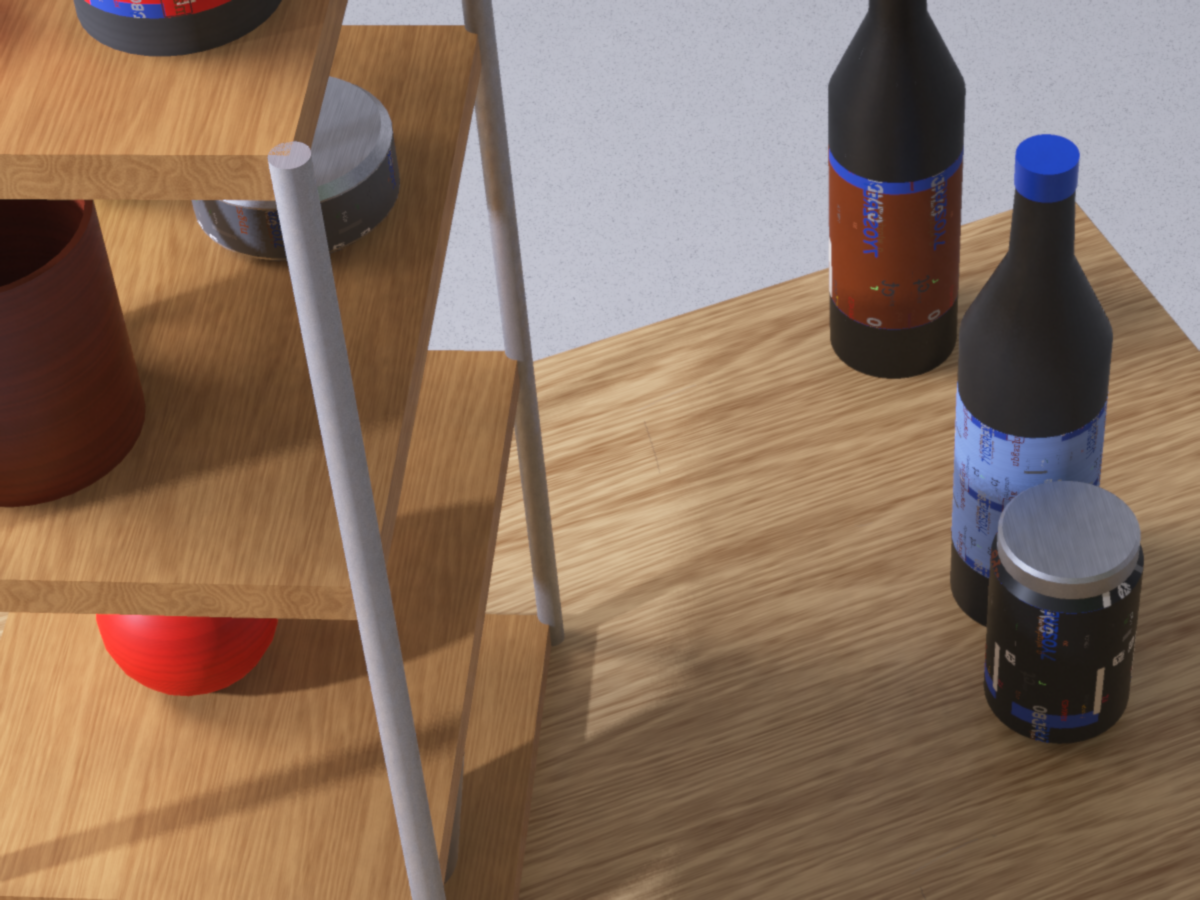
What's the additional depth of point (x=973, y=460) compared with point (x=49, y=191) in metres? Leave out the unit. 0.55
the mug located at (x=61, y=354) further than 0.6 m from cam yes
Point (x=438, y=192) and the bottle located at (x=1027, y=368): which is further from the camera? bottle located at (x=1027, y=368)
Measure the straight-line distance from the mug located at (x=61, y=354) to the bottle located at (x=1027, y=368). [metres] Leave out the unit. 0.54
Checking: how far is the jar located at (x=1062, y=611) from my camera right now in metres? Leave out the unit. 1.34
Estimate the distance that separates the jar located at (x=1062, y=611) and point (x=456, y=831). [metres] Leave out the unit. 0.32
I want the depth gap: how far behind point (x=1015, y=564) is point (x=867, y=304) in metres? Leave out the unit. 0.24
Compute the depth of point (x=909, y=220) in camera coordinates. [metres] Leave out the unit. 1.53
